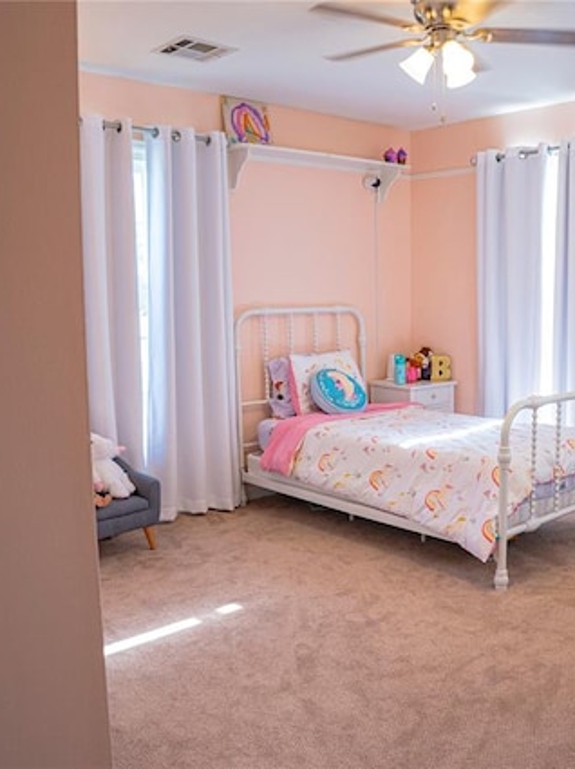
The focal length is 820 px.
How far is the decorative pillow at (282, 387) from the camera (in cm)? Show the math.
Endpoints: (277, 357), (283, 418)
Physical span ≈ 39.0 cm
Span in pixels = √((283 − 277)² + (418 − 357)²) = 61 px
Distance = focal length × physical span ÷ span in pixels = 820 × 39.0 ÷ 61 = 524.3 cm
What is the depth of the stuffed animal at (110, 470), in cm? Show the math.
Endpoints: (90, 433), (103, 506)
Physical span ≈ 36.8 cm
Span in pixels = √((103 − 90)² + (506 − 433)²) = 74 px
Distance = focal length × physical span ÷ span in pixels = 820 × 36.8 ÷ 74 = 407.8 cm
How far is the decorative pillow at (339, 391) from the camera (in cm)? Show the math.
Endpoints: (310, 392), (367, 392)
Physical span ≈ 35.7 cm
Span in pixels = 367 − 310 = 57 px
Distance = focal length × physical span ÷ span in pixels = 820 × 35.7 ÷ 57 = 513.6 cm
